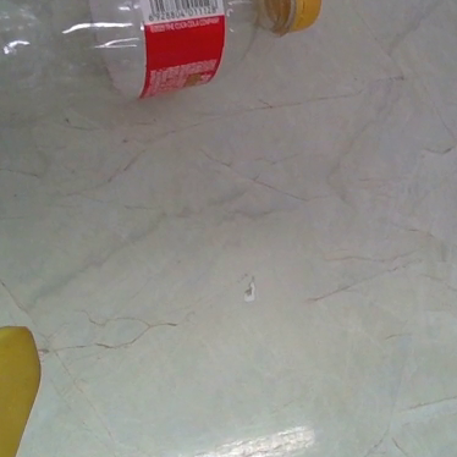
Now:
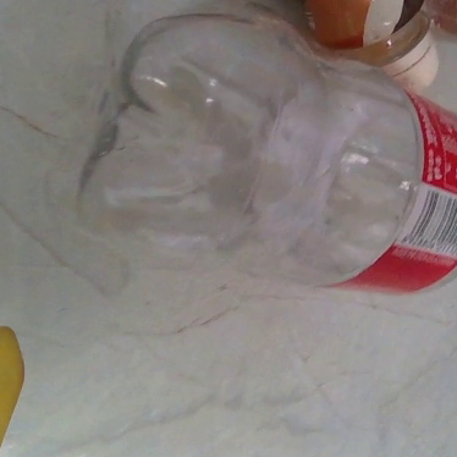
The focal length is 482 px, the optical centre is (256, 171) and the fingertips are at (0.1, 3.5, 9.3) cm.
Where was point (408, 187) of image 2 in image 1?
out of view
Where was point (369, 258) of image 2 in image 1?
[140, 44]
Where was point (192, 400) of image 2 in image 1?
[148, 220]
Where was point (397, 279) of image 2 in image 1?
[183, 50]
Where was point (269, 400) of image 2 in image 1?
[214, 201]
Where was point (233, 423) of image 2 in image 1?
[193, 225]
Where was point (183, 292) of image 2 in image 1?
[96, 155]
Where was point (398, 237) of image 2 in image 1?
[144, 18]
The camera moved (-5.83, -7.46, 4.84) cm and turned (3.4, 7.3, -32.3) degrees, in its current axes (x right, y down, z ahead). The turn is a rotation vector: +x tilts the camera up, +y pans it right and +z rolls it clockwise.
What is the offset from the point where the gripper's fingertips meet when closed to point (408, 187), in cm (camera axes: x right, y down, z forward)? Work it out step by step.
Match in image 1: out of view, so can't triangulate
Estimated depth ≈ 10.7 cm
Right of the camera = (x − centre x) × depth ÷ focal length = (408 − 256) × 10.7 ÷ 482 = 3.4 cm
Down from the camera = (y − centre y) × depth ÷ focal length = (187 − 171) × 10.7 ÷ 482 = 0.4 cm
Offset = (right, down, depth) − fingertips = (3.4, 0.4, 10.7) − (0.1, 3.5, 9.3) = (3.3, -3.1, 1.4) cm
Is that point where the fingertips would close? no
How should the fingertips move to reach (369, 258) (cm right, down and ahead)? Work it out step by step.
Match in image 1: (140, 44)
Lens distortion: small
Without the rotation = (140, 44) rotated by (-3.4, -7.3, 32.3) degrees = (159, 10)
Disparity in y = 10 − 258 = -248 px
Pixels from centre = 10 − 171 = -161 px
Depth = (focal length × move down − pixels from centre × move ahead) ÷ disparity = (482 × (-7.46) − (-161) × 4.84) ÷ (-248) = (-3595.72 − (-779.24)) ÷ (-248) = -2816.48 ÷ (-248) = 11.4 cm
Right of the camera = (x − centre x) × depth ÷ focal length = (369 − 256) × 11.4 ÷ 482 = 2.7 cm
Down from the camera = (y − centre y) × depth ÷ focal length = (258 − 171) × 11.4 ÷ 482 = 2.1 cm
Offset = (right, down, depth) − fingertips = (2.7, 2.1, 11.4) − (0.1, 3.5, 9.3) = (2.6, -1.4, 2.1) cm
Is that point where the fingertips would close? no
